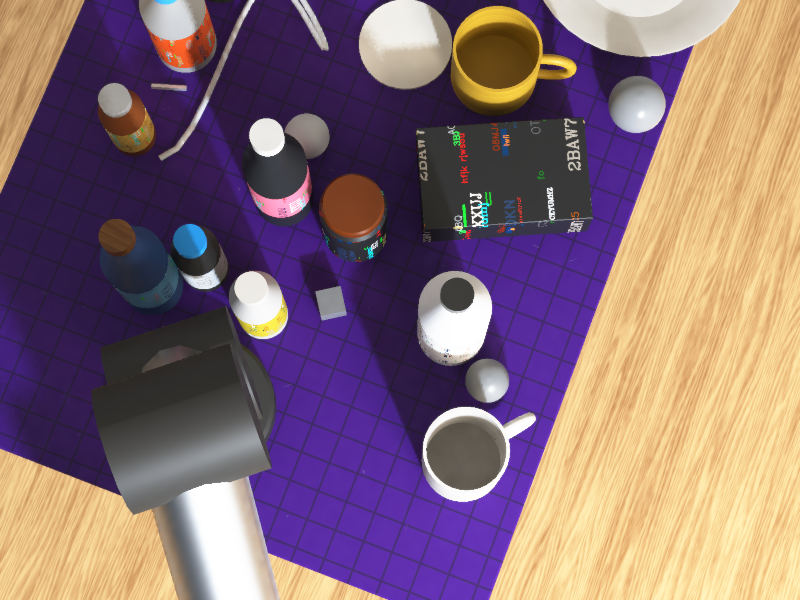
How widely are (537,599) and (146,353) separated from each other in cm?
113.7

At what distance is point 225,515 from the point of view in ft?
4.52

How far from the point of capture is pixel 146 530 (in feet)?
8.20

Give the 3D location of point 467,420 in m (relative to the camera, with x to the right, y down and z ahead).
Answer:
(0.065, 0.117, 1.689)

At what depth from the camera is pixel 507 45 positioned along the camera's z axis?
70.10 inches

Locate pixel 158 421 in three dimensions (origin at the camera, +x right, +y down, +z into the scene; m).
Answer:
(-0.184, 0.093, 1.330)

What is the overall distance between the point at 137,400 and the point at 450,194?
472 millimetres

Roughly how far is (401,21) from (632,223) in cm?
88.1

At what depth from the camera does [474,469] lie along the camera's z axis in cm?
170.3

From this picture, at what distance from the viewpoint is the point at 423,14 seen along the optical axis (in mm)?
1787

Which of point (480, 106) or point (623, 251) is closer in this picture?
point (480, 106)

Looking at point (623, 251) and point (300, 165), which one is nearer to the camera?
point (300, 165)

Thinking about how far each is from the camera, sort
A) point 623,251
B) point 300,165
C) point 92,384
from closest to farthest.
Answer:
point 300,165 < point 92,384 < point 623,251

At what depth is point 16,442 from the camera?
171.3 cm

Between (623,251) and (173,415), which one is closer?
(173,415)

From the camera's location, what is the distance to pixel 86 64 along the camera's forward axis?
1782 millimetres

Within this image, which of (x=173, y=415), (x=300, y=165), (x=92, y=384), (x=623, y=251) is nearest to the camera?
(x=173, y=415)

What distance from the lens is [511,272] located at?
1742mm

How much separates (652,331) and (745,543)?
0.33 metres

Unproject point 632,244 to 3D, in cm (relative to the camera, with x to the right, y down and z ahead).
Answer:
(34.3, -8.2, 257.4)

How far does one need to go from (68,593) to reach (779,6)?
4.474 feet

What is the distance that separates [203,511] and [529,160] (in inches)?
20.89

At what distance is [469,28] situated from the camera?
1.73 m
